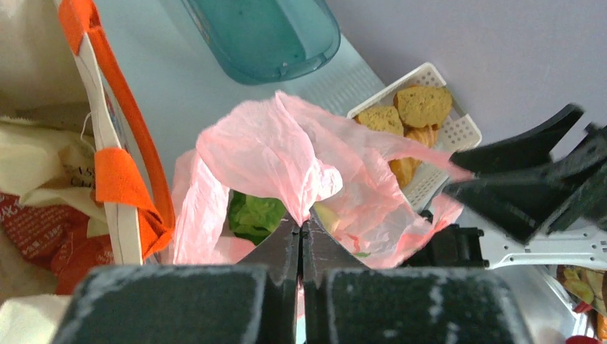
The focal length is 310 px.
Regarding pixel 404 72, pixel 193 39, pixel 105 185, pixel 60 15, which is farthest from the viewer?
pixel 404 72

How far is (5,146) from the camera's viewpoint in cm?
26.6

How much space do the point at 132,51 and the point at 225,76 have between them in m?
0.148

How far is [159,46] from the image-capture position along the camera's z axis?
513mm

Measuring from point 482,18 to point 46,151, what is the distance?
0.690m

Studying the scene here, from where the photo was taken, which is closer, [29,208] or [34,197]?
[34,197]

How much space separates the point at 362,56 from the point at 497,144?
1.722 feet

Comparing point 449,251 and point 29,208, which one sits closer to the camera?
point 29,208

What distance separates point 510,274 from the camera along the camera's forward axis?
716mm

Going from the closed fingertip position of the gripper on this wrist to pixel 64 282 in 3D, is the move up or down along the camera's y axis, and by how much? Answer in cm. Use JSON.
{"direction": "down", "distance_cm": 9.6}

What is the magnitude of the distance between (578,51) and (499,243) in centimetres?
34.8

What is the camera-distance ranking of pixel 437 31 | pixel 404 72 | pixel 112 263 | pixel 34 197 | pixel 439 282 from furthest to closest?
pixel 404 72 > pixel 437 31 > pixel 112 263 > pixel 34 197 > pixel 439 282

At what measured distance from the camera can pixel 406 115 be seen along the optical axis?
659 mm

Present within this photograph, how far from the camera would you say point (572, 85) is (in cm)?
53.8

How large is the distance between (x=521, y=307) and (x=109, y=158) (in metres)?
0.859

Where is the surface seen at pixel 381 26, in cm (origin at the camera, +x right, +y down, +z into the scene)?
(17.4, -33.2, 70.1)

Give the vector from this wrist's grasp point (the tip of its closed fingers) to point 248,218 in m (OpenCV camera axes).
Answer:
(-0.079, 0.046, 0.283)

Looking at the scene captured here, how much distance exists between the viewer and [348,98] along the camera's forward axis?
65.5 cm

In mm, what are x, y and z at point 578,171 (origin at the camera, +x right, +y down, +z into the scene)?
(204, -1, 227)

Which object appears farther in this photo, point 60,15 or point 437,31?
point 437,31

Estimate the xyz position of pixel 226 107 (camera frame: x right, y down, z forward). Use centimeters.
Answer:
(-13.7, -11.3, 53.3)

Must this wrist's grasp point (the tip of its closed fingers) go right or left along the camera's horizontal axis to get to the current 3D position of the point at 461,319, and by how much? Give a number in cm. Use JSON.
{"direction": "right", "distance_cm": 1.7}

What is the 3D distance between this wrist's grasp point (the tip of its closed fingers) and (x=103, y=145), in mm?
176

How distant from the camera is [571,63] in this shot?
522 millimetres

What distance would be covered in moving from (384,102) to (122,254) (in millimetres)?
595

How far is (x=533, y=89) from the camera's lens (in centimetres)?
58.0

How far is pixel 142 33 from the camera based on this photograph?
1.667 ft
